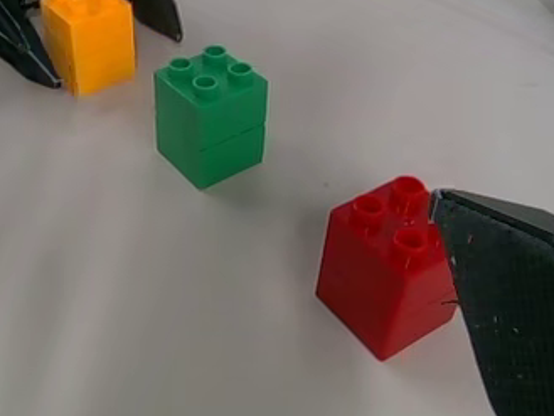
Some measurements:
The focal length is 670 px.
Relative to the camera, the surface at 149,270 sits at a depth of 8.9 inches.
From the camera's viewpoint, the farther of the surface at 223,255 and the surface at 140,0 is the surface at 140,0.
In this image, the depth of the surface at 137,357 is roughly 7.9 inches.
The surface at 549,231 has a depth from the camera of 3.2 inches.
